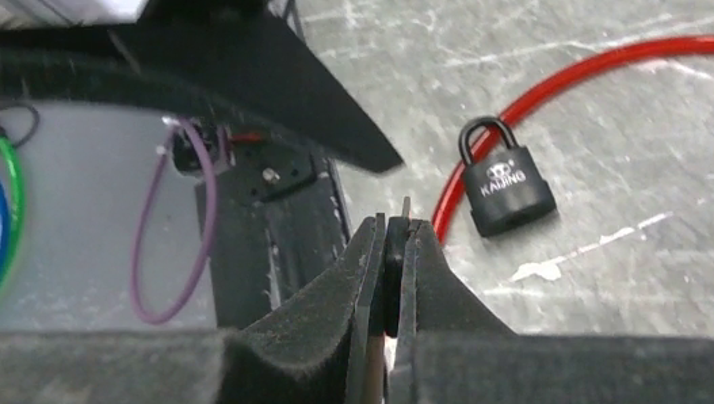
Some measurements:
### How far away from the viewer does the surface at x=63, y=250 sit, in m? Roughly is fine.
Approximately 0.59 metres.

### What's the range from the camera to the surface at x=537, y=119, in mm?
It's about 437 millimetres away.

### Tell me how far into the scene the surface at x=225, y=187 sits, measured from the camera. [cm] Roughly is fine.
Roughly 53 centimetres from the viewpoint.

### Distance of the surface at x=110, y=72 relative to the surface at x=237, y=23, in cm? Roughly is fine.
I get 5 centimetres.

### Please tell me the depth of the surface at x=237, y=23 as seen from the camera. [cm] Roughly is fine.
Close to 20 centimetres.

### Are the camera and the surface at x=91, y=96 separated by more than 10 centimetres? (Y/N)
Y

